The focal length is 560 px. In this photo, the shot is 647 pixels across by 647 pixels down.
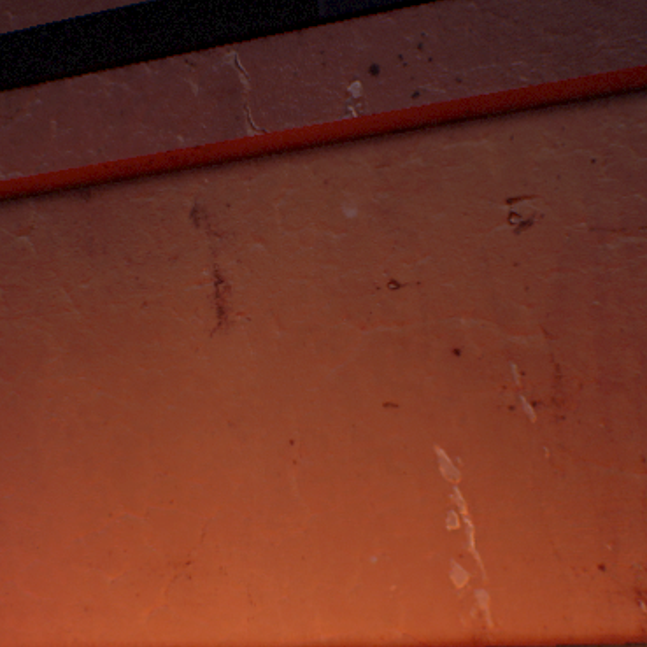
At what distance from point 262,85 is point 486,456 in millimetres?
1311

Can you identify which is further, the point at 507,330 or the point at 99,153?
the point at 507,330

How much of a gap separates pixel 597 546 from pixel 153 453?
4.70ft

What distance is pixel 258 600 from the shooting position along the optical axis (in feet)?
6.42

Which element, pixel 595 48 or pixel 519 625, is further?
pixel 519 625

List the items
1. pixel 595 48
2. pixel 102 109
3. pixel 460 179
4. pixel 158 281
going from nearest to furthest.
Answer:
pixel 595 48 < pixel 102 109 < pixel 460 179 < pixel 158 281

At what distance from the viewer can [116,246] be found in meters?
1.87

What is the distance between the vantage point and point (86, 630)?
6.64 feet

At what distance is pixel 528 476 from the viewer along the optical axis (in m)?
1.84

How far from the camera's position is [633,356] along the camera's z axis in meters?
1.77

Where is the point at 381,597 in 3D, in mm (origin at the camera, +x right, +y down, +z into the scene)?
(176, 872, 1919)

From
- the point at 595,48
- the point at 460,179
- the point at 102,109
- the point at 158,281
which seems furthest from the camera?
the point at 158,281

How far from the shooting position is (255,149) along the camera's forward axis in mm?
1681

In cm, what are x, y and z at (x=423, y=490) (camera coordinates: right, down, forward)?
(31, 52, 187)

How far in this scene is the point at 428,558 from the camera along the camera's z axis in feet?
6.21

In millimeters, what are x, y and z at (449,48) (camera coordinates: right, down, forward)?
(328, -728, 1449)

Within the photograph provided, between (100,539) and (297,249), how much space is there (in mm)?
1226

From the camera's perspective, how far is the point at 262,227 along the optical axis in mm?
1821

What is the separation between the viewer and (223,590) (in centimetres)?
196

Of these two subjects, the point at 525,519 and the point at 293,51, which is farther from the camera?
the point at 525,519

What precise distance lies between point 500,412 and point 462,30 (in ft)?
3.68

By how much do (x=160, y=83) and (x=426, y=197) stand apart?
0.88m

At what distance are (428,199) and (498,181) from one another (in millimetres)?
216
